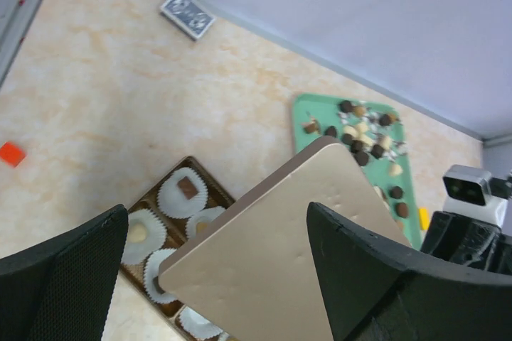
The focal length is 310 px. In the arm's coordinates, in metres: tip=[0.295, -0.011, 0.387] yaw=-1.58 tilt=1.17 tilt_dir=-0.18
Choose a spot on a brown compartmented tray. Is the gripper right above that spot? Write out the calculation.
Brown compartmented tray: at (220, 198)
Going straight down, the gripper lands at: (133, 241)
Error right in the image ≈ 0.134 m
Error up in the image ≈ 0.072 m
Image right, in the arm's axes = (cos(yaw), sin(yaw)) = (cos(-1.58), sin(-1.58)) = (-0.009, -1.000)
Image up, in the arm's axes = (-sin(yaw), cos(yaw)) = (1.000, -0.009)
Move = error right · image right + error up · image up = 0.134 · (-0.009, -1.000) + 0.072 · (1.000, -0.009) = (0.071, -0.135) m
Target = tip + move = (0.295, -0.011) + (0.071, -0.135) = (0.366, -0.146) m
Length of the move = √(0.071² + (-0.135)²) = 0.153 m
Lined up (within 0.02 m)? 0.153 ≥ 0.02, so no
